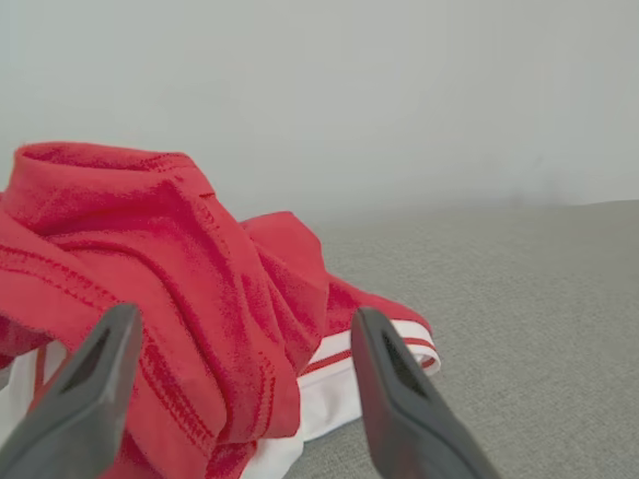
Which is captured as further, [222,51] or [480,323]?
[222,51]

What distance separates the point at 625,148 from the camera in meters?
0.841

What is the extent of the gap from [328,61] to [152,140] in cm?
16.8

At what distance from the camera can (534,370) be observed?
301 millimetres

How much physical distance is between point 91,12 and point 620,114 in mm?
698

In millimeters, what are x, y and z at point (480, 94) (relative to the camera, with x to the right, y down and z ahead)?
(169, -153, 610)

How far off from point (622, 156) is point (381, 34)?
0.533 m

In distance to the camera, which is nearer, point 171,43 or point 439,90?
point 171,43

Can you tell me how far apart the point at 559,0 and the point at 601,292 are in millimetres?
335

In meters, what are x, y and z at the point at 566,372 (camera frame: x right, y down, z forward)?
(0.136, 0.074, 0.308)

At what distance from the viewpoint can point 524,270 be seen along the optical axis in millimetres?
415

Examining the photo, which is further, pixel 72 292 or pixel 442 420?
pixel 72 292

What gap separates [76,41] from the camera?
14.22 inches

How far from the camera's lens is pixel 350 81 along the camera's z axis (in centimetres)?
50.8

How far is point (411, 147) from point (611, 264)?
0.227 m

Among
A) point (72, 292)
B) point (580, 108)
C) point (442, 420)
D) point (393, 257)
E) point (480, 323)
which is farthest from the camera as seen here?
point (580, 108)

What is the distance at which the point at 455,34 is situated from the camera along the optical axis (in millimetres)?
544

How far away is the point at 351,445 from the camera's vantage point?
0.222 metres

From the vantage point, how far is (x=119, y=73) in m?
0.389

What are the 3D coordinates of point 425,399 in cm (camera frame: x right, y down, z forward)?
(1.6, 2.5, 8.4)

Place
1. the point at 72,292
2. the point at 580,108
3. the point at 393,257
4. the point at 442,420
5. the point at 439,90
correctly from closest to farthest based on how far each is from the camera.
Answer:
1. the point at 442,420
2. the point at 72,292
3. the point at 393,257
4. the point at 439,90
5. the point at 580,108

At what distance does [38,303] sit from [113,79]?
1.021ft

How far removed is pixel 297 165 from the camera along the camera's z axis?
0.529 meters
